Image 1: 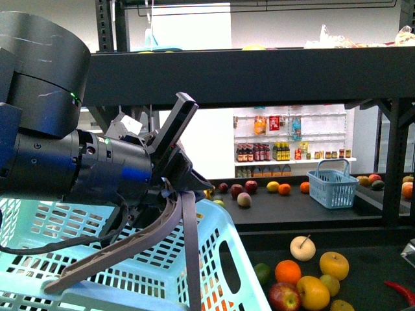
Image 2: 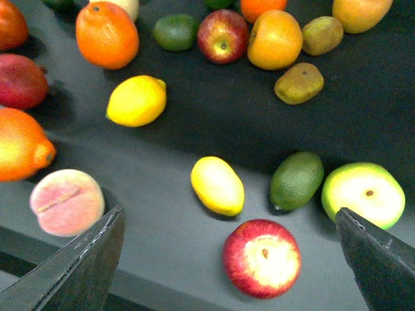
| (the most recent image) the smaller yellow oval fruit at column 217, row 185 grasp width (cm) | 5.7 |
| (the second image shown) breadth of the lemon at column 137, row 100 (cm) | 7.4 |
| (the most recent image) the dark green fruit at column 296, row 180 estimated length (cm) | 8.7 |
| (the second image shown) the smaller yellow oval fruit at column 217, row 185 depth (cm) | 31.7 |
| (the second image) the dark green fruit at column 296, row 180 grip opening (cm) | 5.4 |
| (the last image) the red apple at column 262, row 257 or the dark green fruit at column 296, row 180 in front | red apple |
